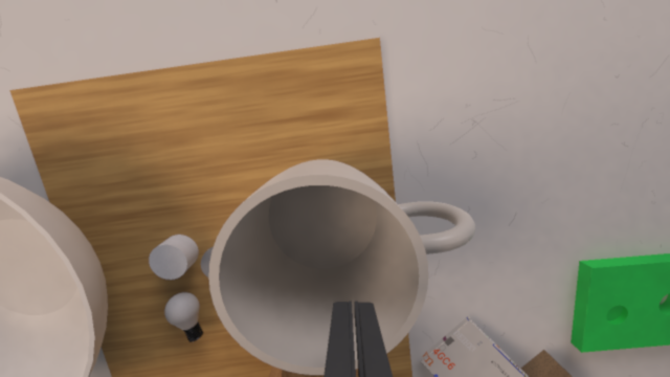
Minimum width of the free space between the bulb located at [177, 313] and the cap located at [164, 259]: 2 cm
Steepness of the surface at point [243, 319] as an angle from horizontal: 90 deg
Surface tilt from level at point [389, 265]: 87 deg
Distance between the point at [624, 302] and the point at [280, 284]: 28 cm
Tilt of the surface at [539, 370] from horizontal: 89 deg
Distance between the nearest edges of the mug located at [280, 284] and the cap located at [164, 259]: 5 cm
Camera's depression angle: 78 deg
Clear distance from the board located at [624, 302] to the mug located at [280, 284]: 14 cm
